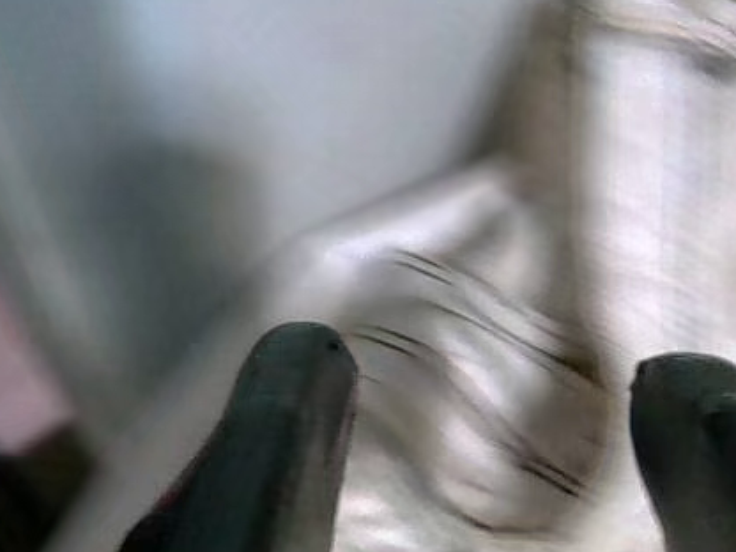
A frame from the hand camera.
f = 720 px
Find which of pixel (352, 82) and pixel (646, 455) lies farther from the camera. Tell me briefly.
Probably pixel (352, 82).
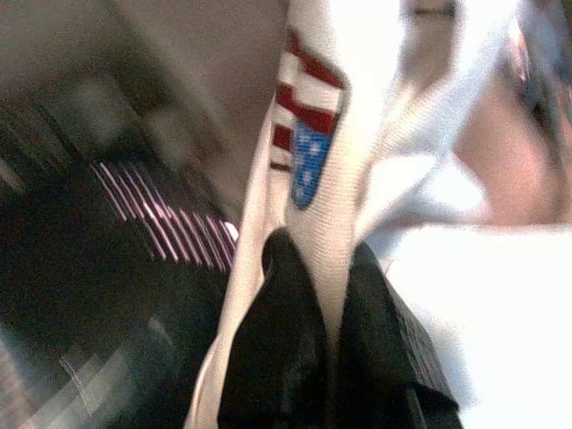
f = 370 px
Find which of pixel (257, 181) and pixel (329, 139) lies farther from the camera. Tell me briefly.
Probably pixel (257, 181).
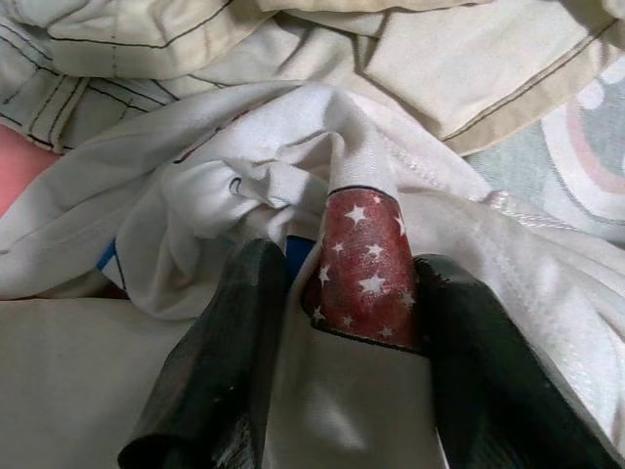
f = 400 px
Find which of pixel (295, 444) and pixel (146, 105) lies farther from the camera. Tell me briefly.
Probably pixel (146, 105).
